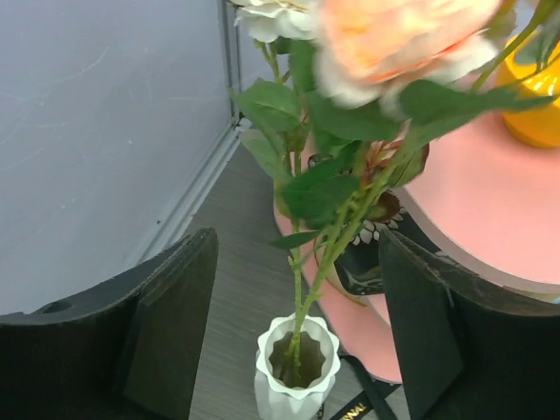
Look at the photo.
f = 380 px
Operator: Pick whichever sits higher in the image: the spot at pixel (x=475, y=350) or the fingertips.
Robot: In the image, the fingertips appear higher than the spot at pixel (x=475, y=350).
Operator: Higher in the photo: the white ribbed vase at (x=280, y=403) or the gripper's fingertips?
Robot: The gripper's fingertips are higher in the photo.
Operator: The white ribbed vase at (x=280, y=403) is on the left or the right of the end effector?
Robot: My answer: left.
